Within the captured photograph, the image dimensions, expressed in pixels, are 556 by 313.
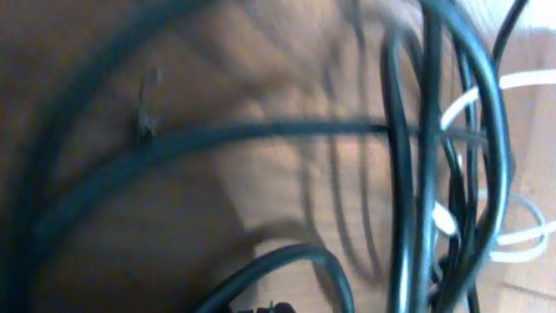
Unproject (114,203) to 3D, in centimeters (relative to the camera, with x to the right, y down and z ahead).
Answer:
(-2.8, 0.8, 6.8)

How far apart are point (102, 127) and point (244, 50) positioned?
3.8 cm

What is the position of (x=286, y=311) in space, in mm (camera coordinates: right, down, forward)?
(2, 33, 86)

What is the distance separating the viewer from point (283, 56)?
0.102 metres

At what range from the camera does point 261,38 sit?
0.094 m

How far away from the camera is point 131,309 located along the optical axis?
0.072 meters

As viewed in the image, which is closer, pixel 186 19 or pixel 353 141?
pixel 186 19

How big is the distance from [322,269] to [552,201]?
2.093 ft

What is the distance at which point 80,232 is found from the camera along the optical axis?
0.208 ft

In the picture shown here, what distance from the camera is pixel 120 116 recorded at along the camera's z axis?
0.067 m

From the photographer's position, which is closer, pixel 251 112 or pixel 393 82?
pixel 251 112

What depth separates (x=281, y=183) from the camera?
10.8cm

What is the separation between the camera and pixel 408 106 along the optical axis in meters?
0.182

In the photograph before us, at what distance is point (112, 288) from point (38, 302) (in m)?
0.013

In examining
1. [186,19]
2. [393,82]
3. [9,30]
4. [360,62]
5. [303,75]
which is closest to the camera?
[9,30]

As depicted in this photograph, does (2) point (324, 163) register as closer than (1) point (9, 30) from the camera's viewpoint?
No

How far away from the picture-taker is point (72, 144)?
60mm

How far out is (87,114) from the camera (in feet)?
0.203

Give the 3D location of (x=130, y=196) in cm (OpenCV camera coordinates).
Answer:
(-2.6, 0.7, 7.0)

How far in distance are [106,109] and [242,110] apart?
0.111ft

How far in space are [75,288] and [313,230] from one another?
0.076 meters

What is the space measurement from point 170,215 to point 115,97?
0.025 meters

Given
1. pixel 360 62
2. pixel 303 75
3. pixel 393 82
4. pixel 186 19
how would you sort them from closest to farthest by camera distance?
pixel 186 19
pixel 303 75
pixel 360 62
pixel 393 82
